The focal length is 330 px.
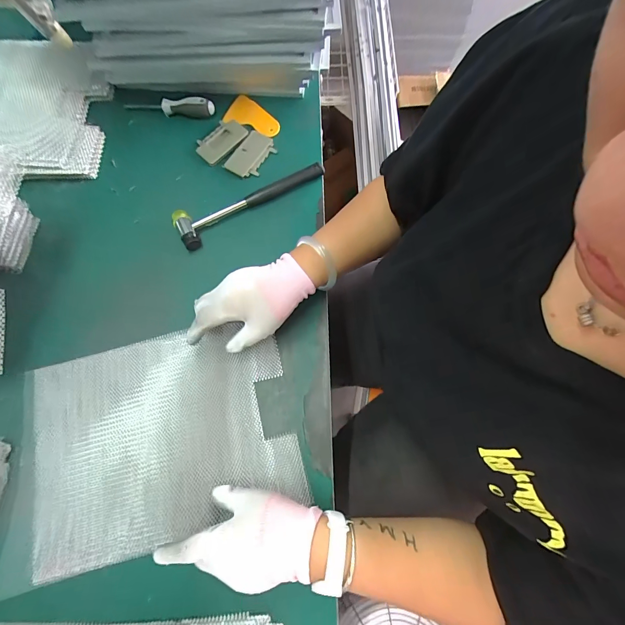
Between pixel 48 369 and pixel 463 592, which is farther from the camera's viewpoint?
pixel 48 369

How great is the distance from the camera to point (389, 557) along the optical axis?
1.025 feet

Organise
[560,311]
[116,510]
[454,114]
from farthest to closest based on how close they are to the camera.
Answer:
[116,510], [454,114], [560,311]

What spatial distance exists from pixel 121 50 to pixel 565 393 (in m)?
0.641

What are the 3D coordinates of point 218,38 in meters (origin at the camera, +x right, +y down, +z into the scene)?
(-0.130, -0.382, 0.458)

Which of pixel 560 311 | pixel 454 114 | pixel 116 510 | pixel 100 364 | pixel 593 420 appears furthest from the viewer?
pixel 100 364

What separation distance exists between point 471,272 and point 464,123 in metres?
0.113

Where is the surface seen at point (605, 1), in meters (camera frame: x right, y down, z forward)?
(0.156, -0.165, 0.175)

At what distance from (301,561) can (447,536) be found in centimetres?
14.7

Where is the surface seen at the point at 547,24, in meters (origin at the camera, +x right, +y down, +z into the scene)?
(0.143, -0.175, 0.200)

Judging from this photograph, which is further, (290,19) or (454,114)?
(290,19)

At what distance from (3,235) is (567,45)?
643 millimetres

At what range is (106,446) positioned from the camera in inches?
16.49

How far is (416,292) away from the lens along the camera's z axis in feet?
1.006

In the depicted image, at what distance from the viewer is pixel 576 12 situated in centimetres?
18.6

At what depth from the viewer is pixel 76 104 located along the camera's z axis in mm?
549

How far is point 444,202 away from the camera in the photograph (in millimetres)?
278

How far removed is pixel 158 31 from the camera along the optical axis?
43.9 centimetres

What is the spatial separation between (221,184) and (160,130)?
150mm

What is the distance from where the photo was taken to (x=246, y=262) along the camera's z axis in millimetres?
572

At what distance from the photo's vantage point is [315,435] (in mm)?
414

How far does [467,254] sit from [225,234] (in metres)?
0.377

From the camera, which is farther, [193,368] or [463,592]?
[193,368]
